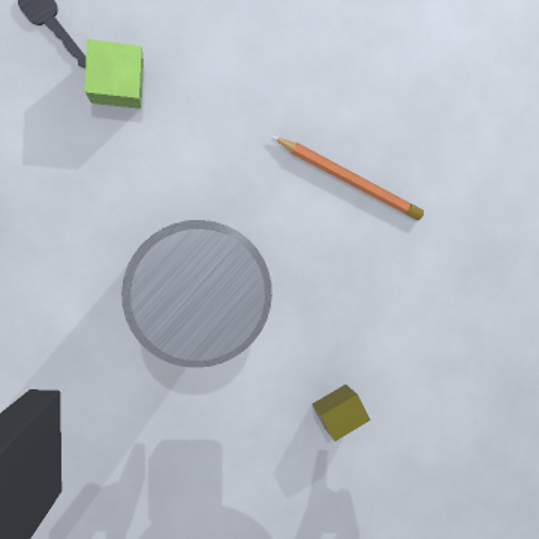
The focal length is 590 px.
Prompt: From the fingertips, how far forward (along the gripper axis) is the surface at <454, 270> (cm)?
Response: 29.7 cm.

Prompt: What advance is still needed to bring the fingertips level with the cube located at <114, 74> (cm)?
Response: 24.1 cm.

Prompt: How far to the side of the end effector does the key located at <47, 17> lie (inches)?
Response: Left: 5.5 in.

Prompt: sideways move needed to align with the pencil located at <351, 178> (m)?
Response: Right: 0.043 m.

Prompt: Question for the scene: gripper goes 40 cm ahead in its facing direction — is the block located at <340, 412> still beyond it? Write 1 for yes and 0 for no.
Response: 0

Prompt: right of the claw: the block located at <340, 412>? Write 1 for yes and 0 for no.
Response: 1

